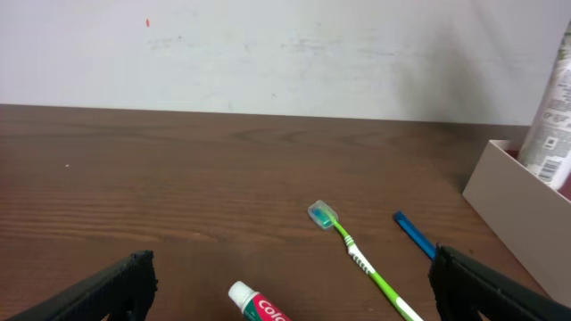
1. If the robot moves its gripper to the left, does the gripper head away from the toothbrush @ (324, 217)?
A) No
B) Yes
B) Yes
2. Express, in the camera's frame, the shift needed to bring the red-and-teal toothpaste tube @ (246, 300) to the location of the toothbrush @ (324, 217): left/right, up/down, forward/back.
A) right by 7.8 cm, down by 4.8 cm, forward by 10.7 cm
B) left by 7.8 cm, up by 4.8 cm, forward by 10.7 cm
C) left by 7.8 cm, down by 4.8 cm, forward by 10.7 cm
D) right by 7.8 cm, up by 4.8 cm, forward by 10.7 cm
D) right by 7.8 cm, up by 4.8 cm, forward by 10.7 cm
